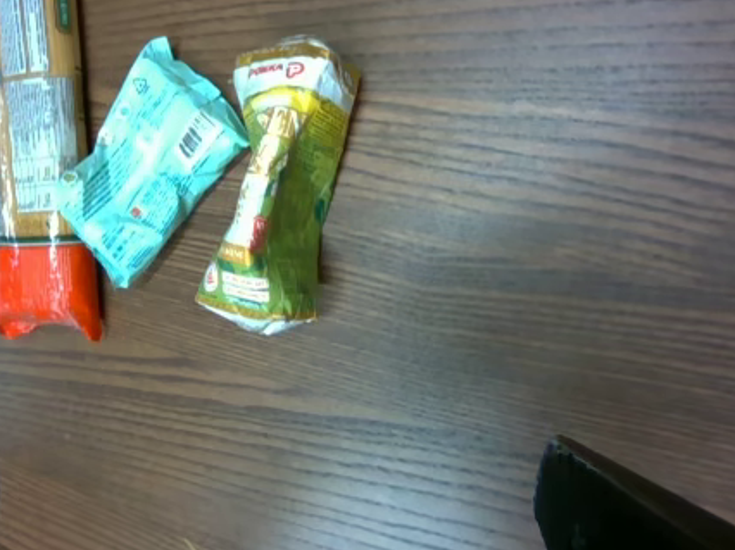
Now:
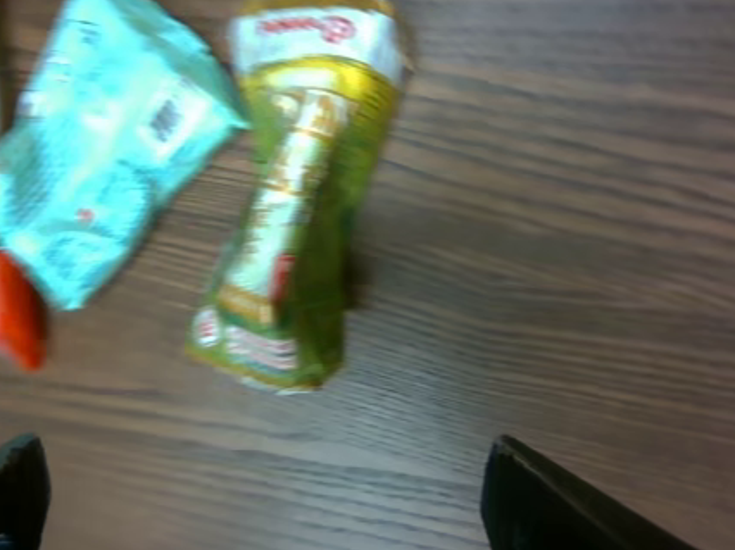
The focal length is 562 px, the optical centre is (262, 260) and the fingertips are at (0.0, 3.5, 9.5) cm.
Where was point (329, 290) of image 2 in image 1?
[301, 255]
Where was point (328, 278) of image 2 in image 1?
[302, 248]
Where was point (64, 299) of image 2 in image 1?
[117, 277]
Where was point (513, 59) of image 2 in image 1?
[432, 89]
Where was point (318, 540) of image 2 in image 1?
[310, 485]
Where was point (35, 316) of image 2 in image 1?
[98, 299]
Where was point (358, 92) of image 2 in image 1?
[307, 108]
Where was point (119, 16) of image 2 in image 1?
[162, 73]
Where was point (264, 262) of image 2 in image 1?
[245, 223]
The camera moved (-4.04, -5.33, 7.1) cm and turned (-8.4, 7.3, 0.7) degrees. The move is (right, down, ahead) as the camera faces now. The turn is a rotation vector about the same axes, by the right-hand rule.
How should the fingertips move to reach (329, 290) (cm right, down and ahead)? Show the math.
In image 1: (301, 255)
Lens distortion: small
Without the rotation = (301, 255) rotated by (8.4, -7.3, -0.7) degrees = (229, 172)
Shift in y = 172 - 290 = -118 px
Pixels from centre = 172 - 260 = -88 px
Depth = (focal length * move down - pixels from centre * move ahead) / shift = (562 * (-5.33) - (-88) * 7.1) / (-118) = (-2995.46 - (-624.8)) / (-118) = -2370.66 / (-118) = 20.1 cm
Right of the camera = (x - centre x) * depth / focal length = (329 - 262) * 20.1 / 562 = 2.4 cm
Down from the camera = (y - centre y) * depth / focal length = (290 - 260) * 20.1 / 562 = 1.1 cm
Offset = (right, down, depth) - fingertips = (2.4, 1.1, 20.1) - (0.0, 3.5, 9.5) = (2.4, -2.4, 10.6) cm
Is that point where the fingertips would close? no
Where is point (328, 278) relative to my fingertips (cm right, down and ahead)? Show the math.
In image 1: (302, 248)
Lens distortion: small
Without the rotation = (302, 248) rotated by (8.4, -7.3, -0.7) degrees = (230, 165)
Shift in y = 165 - 278 = -113 px
Pixels from centre = 165 - 260 = -95 px
Depth = (focal length * move down - pixels from centre * move ahead) / shift = (562 * (-5.33) - (-95) * 7.1) / (-113) = (-2995.46 - (-674.5)) / (-113) = -2320.96 / (-113) = 20.5 cm
Right of the camera = (x - centre x) * depth / focal length = (328 - 262) * 20.5 / 562 = 2.4 cm
Down from the camera = (y - centre y) * depth / focal length = (278 - 260) * 20.5 / 562 = 0.7 cm
Offset = (right, down, depth) - fingertips = (2.4, 0.7, 20.5) - (0.0, 3.5, 9.5) = (2.4, -2.8, 11.0) cm
Is that point where the fingertips would close? no
